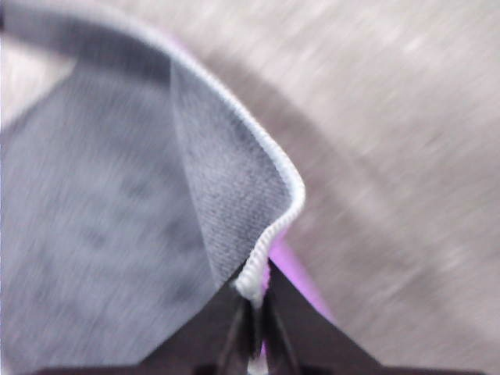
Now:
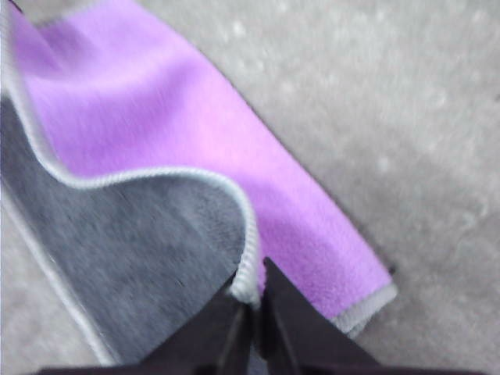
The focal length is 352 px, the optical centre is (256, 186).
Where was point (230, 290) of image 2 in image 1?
on the gripper
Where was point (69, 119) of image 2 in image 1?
out of view
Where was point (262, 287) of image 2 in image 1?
on the gripper
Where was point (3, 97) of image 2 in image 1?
out of view
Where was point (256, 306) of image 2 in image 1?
on the gripper
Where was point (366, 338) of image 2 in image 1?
out of view
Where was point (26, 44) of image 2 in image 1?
out of view
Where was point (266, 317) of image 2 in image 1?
on the gripper
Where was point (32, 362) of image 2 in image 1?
out of view
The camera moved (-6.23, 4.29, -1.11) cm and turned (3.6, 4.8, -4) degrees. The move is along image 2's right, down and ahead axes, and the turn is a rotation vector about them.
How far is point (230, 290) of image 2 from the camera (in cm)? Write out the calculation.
Same point in image 1: it moves with the camera, so can't triangulate
Depth by eye ≈ 9.8 cm
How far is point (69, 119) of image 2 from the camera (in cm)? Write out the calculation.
Same point in image 1: out of view, so can't triangulate
Depth by eye ≈ 18.4 cm
